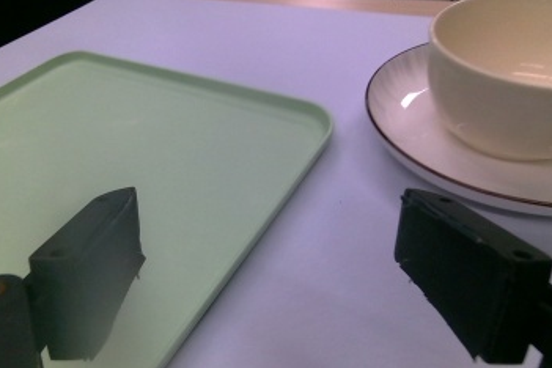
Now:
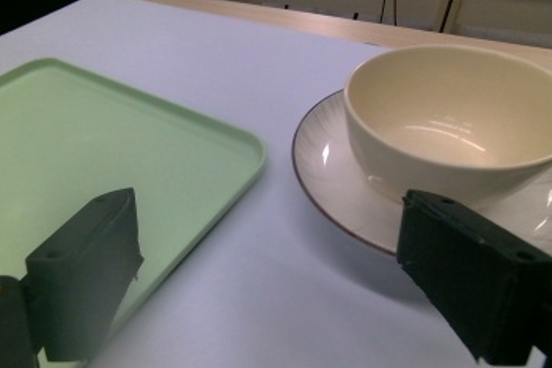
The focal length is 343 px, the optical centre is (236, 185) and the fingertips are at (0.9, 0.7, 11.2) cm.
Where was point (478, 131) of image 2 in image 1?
out of view
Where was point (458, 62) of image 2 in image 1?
[548, 2]
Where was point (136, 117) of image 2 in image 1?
[180, 99]
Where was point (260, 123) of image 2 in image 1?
[316, 95]
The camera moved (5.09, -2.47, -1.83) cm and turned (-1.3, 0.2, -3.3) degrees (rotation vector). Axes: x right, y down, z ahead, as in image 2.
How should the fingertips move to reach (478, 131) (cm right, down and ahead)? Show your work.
In image 1: out of view, so can't triangulate
Depth ~ 23.2 cm
Right of the camera = (x - centre x) * depth / focal length = (478 - 236) * 23.2 / 343 = 16.4 cm
Down from the camera = (y - centre y) * depth / focal length = (131 - 185) * 23.2 / 343 = -3.7 cm
From the fingertips = (right, down, depth) - fingertips = (16.4, -3.7, 23.2) - (0.9, 0.7, 11.2) = (15.5, -4.4, 12.0) cm
Between the fingers? no
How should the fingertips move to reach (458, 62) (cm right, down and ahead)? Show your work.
In image 1: (548, 2)
Lens distortion: small
With the camera's turn undone = (548, 2) rotated by (1.3, -0.2, 3.3) degrees = (560, 11)
Disparity in x = 560 - 458 = 102 px
Pixels from centre = 560 - 236 = 324 px
Depth = (focal length * move right - pixels from centre * move ahead) / disparity = (343 * 5.09 - 324 * (-1.83)) / 102 = (1745.87 - (-592.92)) / 102 = 2338.79 / 102 = 22.9 cm
Right of the camera ~ 15.0 cm
Down from the camera ~ -8.3 cm
From the fingertips = (right, down, depth) - fingertips = (15.0, -8.3, 22.9) - (0.9, 0.7, 11.2) = (14.1, -9.0, 11.7) cm
Between the fingers? no
